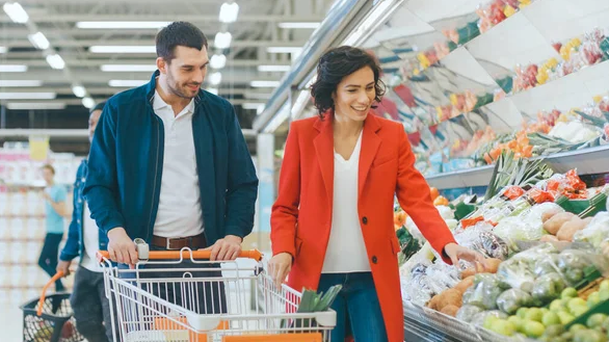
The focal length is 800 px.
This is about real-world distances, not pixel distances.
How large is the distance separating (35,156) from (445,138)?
9729 mm

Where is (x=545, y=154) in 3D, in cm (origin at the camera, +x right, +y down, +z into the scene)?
(118, -8, 393)

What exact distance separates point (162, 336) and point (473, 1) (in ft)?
9.87

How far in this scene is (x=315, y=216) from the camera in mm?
2467

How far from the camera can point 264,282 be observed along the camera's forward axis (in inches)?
96.3

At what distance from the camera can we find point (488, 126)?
514 cm

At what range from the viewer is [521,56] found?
4473 mm

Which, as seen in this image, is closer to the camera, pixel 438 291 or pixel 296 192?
pixel 296 192

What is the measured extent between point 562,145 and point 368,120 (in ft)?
5.65

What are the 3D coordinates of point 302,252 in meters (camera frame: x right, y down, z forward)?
(0.00, 0.25, 2.48)

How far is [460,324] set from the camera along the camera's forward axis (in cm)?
246

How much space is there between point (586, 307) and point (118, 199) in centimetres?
158

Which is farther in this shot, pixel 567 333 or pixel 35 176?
pixel 35 176

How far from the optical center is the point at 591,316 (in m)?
2.05

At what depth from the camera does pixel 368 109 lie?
96.9 inches

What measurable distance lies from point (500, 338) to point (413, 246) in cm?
194

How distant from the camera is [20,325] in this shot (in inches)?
354

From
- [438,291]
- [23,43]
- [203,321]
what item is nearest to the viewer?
[203,321]

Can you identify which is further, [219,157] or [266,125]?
[266,125]

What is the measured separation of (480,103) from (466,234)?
1870 mm

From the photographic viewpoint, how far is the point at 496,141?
4.82m

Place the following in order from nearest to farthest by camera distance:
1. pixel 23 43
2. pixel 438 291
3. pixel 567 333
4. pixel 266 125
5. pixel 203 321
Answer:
pixel 203 321 < pixel 567 333 < pixel 438 291 < pixel 266 125 < pixel 23 43

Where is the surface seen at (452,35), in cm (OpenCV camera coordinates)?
(89, -81, 481)
